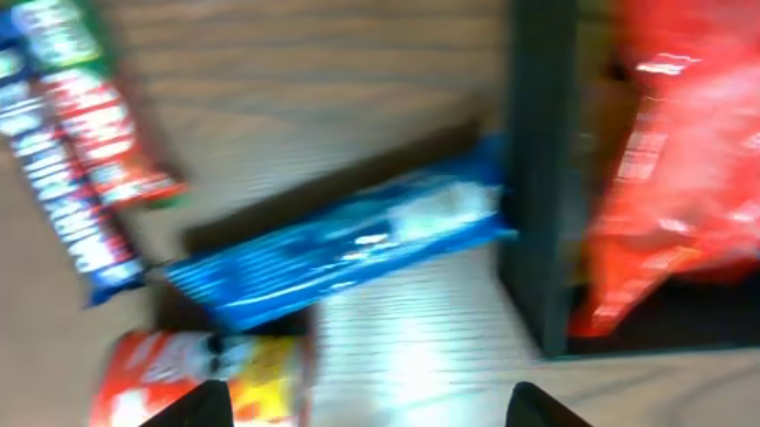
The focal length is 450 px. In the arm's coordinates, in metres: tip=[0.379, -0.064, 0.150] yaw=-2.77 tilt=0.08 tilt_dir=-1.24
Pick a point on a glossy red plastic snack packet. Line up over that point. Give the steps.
Glossy red plastic snack packet: at (697, 205)
Spot straight below the gripper: (362, 223)
Gap right in the image ≈ 0.129 m
Gap up in the image ≈ 0.022 m
Image right, in the arm's axes = (cos(yaw), sin(yaw)) = (cos(-2.77), sin(-2.77)) = (-0.932, -0.363)
Image up, in the arm's axes = (-sin(yaw), cos(yaw)) = (0.363, -0.932)
Move = gap right × image right + gap up × image up = 0.129 × (-0.932, -0.363) + 0.022 × (0.363, -0.932) = (-0.112, -0.067) m
Goal = tip + move = (0.379, -0.064) + (-0.112, -0.067) = (0.267, -0.131) m
Distance to move = √((-0.112)² + (-0.067)²) = 0.131 m
Already lined up (within 0.02 m)? 0.131 ≥ 0.02, so no
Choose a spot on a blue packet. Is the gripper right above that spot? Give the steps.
Blue packet: at (423, 216)
Spot straight below the gripper: (362, 223)
Gap right in the image ≈ 0.028 m
Gap up in the image ≈ 0.005 m
Image right, in the arm's axes = (cos(yaw), sin(yaw)) = (cos(-2.77), sin(-2.77)) = (-0.932, -0.363)
Image up, in the arm's axes = (-sin(yaw), cos(yaw)) = (0.363, -0.932)
Move = gap right × image right + gap up × image up = 0.028 × (-0.932, -0.363) + 0.005 × (0.363, -0.932) = (-0.024, -0.015) m
Goal = tip + move = (0.379, -0.064) + (-0.024, -0.015) = (0.355, -0.079) m
Distance to move = √((-0.024)² + (-0.015)²) = 0.028 m
Lined up (within 0.02 m)? 0.028 ≥ 0.02, so no
